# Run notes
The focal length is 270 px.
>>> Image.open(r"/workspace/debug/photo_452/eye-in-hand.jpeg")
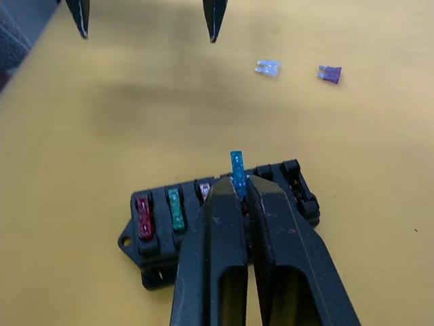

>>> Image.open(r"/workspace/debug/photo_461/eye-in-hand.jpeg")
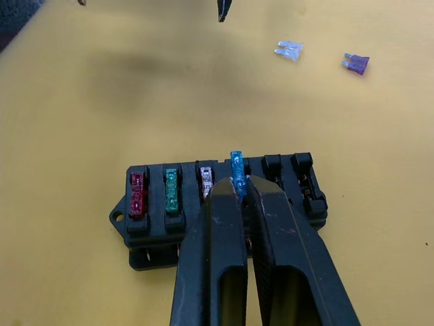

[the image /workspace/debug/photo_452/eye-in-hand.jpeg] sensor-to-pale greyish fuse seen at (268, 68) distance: 217mm.
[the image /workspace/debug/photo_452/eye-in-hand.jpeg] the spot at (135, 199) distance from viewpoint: 135mm.
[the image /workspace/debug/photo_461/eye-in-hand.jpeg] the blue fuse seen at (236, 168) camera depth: 109mm.
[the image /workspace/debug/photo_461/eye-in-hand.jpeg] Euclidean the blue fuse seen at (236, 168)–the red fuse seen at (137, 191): 46mm.
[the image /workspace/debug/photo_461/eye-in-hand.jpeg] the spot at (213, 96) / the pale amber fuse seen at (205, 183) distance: 73mm.
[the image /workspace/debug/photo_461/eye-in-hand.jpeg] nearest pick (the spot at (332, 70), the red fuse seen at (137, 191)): The red fuse seen at (137, 191).
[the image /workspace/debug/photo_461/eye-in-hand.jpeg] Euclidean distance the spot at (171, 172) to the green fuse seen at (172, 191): 10mm.
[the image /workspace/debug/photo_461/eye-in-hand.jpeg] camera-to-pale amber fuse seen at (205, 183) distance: 125mm.
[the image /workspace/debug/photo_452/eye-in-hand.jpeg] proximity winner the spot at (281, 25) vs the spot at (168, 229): The spot at (168, 229).
